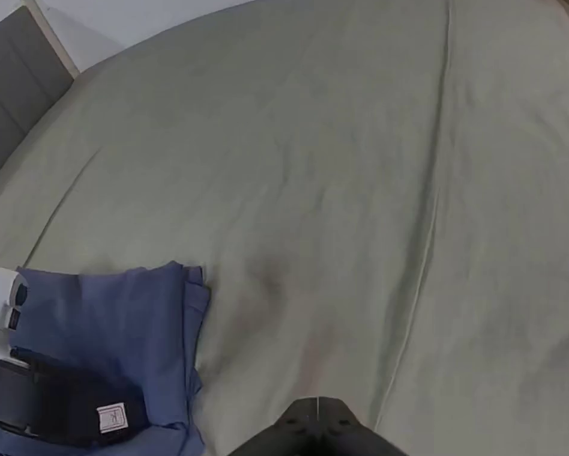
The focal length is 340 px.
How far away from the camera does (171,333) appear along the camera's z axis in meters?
0.226

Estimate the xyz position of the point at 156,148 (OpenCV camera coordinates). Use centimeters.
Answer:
(-17.0, -10.7, 43.1)

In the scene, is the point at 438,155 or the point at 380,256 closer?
the point at 380,256

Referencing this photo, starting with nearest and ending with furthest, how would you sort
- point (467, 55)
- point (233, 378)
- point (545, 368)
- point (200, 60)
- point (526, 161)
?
point (545, 368) < point (233, 378) < point (526, 161) < point (467, 55) < point (200, 60)

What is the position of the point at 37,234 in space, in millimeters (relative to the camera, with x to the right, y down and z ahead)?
(-365, 1, 423)

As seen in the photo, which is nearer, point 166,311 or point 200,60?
point 166,311

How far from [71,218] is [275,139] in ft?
0.961

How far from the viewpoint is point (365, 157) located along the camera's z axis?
0.997 feet

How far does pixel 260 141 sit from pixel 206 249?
0.458 feet

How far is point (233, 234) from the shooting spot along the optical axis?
0.292m

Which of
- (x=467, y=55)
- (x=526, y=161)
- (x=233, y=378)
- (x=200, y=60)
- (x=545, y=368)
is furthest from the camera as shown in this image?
(x=200, y=60)

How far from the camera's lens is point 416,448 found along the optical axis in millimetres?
155

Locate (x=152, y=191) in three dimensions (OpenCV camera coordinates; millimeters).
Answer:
(-150, -43, 373)

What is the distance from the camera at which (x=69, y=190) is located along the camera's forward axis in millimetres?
458

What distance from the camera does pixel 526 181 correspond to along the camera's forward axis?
0.237m

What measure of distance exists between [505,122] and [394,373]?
268 millimetres

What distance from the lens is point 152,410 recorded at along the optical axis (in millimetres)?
198

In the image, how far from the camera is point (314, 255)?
0.254m

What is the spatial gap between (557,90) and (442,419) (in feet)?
1.269

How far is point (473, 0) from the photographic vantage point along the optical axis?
0.513m

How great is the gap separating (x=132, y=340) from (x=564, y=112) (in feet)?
1.529

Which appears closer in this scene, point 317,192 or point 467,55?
point 317,192

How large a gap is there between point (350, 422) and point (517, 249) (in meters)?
0.199
